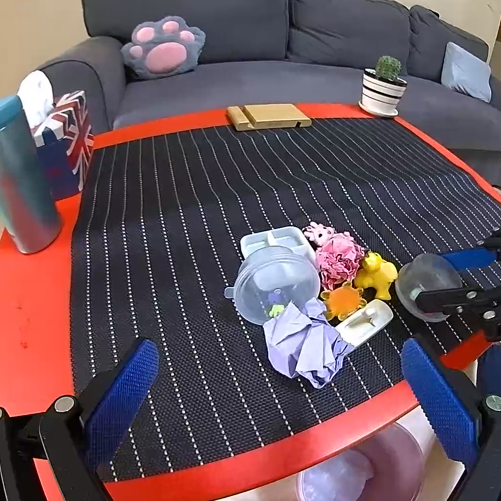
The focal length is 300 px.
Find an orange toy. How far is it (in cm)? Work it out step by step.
Pixel: (344, 298)
Edges: (338, 287), (349, 315)
Span in the image = √((349 - 338)² + (315 - 287)²) = 30 px
Actual span ≈ 2.4 cm
Distance = focal length × actual span / span in the image = 300 × 2.4 / 30 = 24.0 cm
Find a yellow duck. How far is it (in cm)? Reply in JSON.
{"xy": [377, 272], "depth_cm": 23.4}
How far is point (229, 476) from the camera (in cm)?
14.2
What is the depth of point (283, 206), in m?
0.307
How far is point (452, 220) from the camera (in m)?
0.332
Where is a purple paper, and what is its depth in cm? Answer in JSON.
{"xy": [305, 346], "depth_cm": 16.5}
